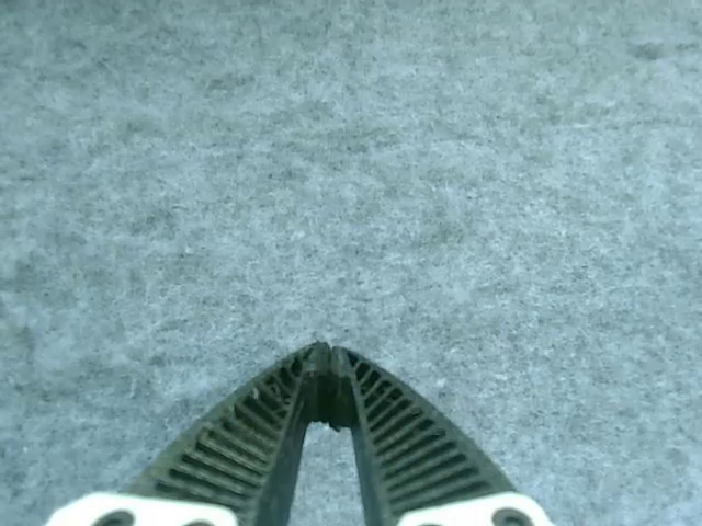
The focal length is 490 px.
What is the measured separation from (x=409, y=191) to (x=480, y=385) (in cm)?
7.2

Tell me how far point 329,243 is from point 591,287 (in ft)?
0.299

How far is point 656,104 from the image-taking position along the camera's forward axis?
0.664ft

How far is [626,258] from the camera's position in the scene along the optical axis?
6.88 inches

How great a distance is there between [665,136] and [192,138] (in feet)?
0.602

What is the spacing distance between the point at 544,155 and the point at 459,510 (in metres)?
0.149

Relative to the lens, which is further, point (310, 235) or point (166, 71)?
point (166, 71)

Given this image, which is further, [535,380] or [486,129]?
[486,129]

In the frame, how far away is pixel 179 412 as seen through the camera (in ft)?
0.488

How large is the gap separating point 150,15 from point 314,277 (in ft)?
0.436

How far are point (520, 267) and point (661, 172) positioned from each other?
7.2 cm

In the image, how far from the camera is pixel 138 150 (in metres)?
0.180

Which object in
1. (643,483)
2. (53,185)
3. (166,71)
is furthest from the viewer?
(166,71)

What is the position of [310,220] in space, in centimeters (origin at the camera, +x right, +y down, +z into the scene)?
(-1.8, -1.5, 17.4)

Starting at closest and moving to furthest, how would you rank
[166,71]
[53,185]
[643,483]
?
[643,483]
[53,185]
[166,71]

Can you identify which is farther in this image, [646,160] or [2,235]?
[646,160]

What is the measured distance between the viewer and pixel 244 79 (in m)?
0.194

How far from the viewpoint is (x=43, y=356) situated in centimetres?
15.3

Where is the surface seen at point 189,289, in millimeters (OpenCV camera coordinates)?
(-57, 9, 162)

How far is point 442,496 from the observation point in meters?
0.081

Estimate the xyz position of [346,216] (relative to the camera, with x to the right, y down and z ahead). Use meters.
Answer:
(-0.006, -0.017, 0.176)

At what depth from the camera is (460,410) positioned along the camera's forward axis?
15.4 cm

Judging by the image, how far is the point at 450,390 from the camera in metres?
0.156
